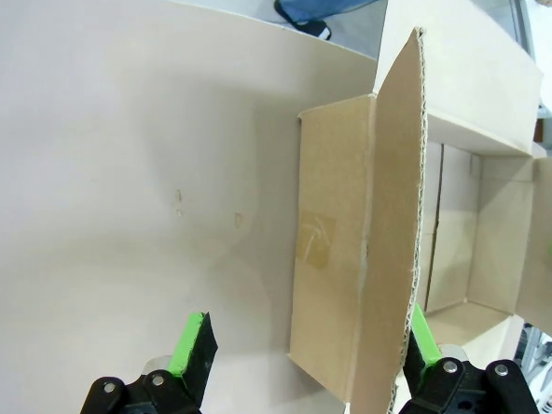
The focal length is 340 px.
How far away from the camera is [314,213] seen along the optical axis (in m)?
0.292

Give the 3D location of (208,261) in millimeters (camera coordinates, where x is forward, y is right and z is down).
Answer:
(287, -59, 47)

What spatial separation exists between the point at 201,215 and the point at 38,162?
0.143 meters

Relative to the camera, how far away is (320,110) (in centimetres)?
28.3

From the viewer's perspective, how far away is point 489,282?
449mm

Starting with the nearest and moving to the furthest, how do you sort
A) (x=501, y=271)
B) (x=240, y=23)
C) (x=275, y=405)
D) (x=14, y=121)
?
(x=14, y=121)
(x=240, y=23)
(x=275, y=405)
(x=501, y=271)

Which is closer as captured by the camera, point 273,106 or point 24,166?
point 24,166

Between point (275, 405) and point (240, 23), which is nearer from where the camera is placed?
point (240, 23)

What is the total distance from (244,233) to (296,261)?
0.195 ft

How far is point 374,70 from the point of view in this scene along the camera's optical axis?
35.6 cm

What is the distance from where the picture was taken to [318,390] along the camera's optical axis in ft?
1.191

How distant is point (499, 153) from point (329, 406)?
0.423 meters

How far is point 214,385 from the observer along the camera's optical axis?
300 millimetres

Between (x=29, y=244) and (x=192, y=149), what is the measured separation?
0.156 m

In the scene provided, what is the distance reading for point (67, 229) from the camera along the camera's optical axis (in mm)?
229

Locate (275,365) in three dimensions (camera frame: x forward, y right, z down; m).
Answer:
(0.330, -0.001, 0.167)

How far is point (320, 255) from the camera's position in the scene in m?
0.283

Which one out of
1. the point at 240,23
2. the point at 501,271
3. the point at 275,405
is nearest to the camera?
the point at 240,23

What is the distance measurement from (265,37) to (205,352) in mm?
275

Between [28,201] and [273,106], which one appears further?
[273,106]

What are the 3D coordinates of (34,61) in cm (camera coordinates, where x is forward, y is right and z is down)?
(20.1, -19.1, -11.7)

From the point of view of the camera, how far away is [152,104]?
9.94 inches

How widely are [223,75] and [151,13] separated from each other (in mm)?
86
